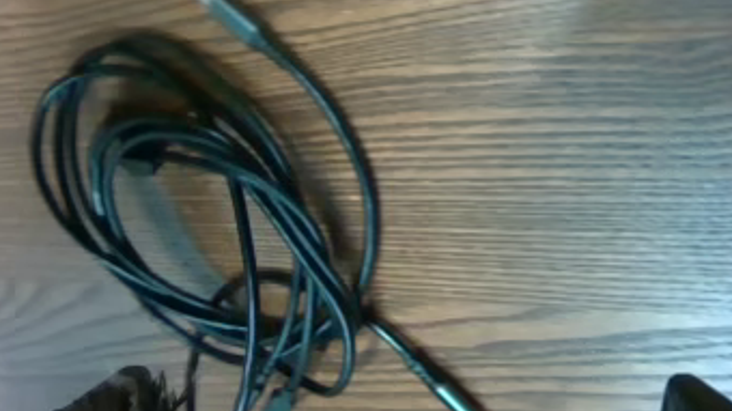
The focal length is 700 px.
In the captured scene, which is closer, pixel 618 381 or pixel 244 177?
pixel 618 381

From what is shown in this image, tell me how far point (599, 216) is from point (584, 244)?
0.013 m

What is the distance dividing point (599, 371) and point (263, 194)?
141 millimetres

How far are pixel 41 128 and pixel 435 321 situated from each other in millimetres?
207

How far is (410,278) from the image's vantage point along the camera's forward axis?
0.905 feet

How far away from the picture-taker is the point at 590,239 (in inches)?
8.96

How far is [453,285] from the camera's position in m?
0.267

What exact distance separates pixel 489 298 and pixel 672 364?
6.7 centimetres

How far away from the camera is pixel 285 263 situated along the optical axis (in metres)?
0.308

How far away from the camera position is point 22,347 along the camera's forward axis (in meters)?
0.474

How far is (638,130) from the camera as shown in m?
0.202

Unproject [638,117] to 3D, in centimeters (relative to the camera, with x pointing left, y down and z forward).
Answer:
(-8.1, -2.6, 20.0)

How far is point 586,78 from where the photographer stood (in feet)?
0.663

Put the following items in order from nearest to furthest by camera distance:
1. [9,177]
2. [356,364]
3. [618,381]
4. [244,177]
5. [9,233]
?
[618,381] < [244,177] < [356,364] < [9,177] < [9,233]

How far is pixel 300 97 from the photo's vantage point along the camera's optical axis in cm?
26.1

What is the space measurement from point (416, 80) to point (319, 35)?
0.129ft

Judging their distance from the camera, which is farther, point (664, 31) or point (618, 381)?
point (618, 381)

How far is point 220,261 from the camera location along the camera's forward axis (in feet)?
1.083

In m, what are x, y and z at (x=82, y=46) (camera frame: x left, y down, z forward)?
(0.122, -0.069, 0.308)

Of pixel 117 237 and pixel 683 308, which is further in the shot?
pixel 117 237

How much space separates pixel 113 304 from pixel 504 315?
230 mm

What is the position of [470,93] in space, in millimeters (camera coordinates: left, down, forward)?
(-34, -37, 224)

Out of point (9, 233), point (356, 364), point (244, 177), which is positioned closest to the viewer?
point (244, 177)
